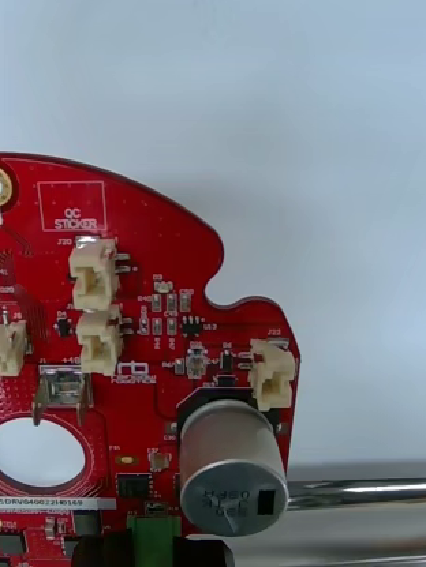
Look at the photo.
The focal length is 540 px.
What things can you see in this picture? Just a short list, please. Circuit board, connectors, capacitor, metal rod
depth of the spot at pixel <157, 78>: 0.150 m
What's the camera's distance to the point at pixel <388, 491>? 0.218 m
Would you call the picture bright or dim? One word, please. Bright
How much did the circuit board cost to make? Can't tell from the photo
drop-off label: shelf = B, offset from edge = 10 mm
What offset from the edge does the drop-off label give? The label gives an offset of 10 mm from the edge.
